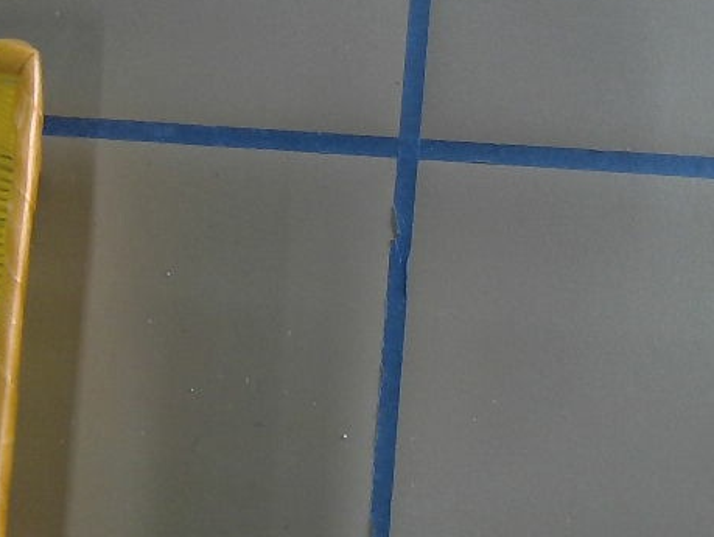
[request] How far does the camera sit from pixel (416, 262)? Answer in metres. Answer in a sentence.
[reply] Measured from the camera, pixel (416, 262) is 0.347 m away.
[request] What's the camera depth reading for pixel (388, 363)? Answer in metres. Answer in a sentence.
[reply] The camera sees pixel (388, 363) at a depth of 0.349 m.
[request] how far away is pixel (461, 175) from the camera in this shot
Answer in metres. Answer in a sentence.
[reply] From the look of it, pixel (461, 175) is 0.345 m from the camera.
[request] Can you tell how far pixel (143, 164) is from the camera? Answer in metres. Answer in a sentence.
[reply] Relative to the camera, pixel (143, 164) sits at a depth of 0.355 m.
[request] What's the distance to pixel (319, 273) from the camera position? Answer in metres. Answer in a sentence.
[reply] In camera coordinates, pixel (319, 273) has a depth of 0.350 m.
[request] Need depth of pixel (408, 344) from the camera. Answer in metres. Answer in a sentence.
[reply] From the lens, pixel (408, 344) is about 0.348 m away.
